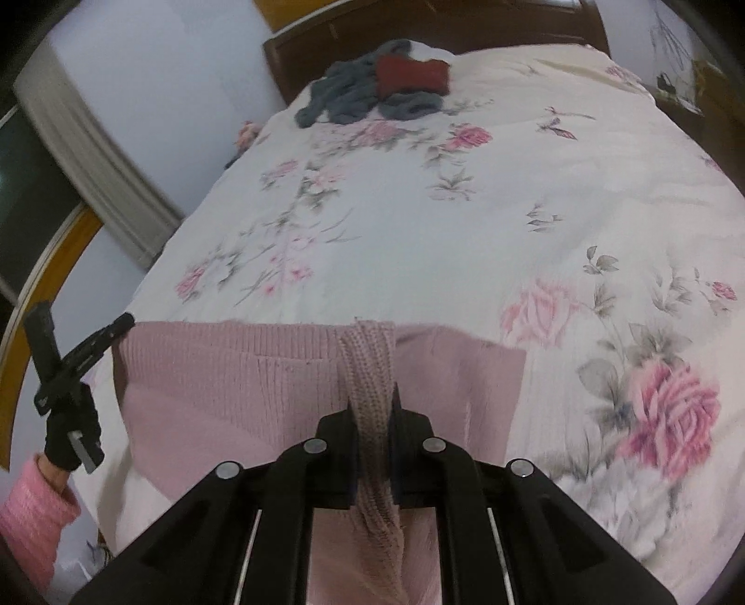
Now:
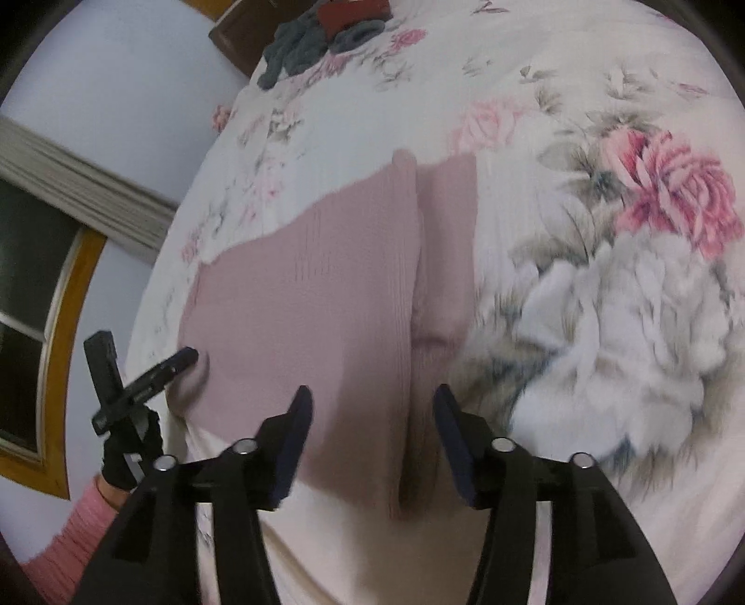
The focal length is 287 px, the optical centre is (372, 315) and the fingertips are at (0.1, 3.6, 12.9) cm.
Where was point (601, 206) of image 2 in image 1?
[612, 434]
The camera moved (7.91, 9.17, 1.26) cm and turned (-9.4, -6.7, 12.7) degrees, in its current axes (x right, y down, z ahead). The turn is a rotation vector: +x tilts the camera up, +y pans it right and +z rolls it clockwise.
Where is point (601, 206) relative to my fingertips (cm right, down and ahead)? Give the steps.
In image 1: (612, 434)
Lens distortion: too large to triangulate
Depth by eye ≈ 12.4 cm
Right of the camera ≈ 14.1 cm
Down from the camera ≈ -6.7 cm
From the fingertips = (right, down, depth) - fingertips = (14.1, -6.7, 12.4) - (0.1, 3.6, 12.9) = (14.0, -10.3, -0.5) cm
Between the fingers? no
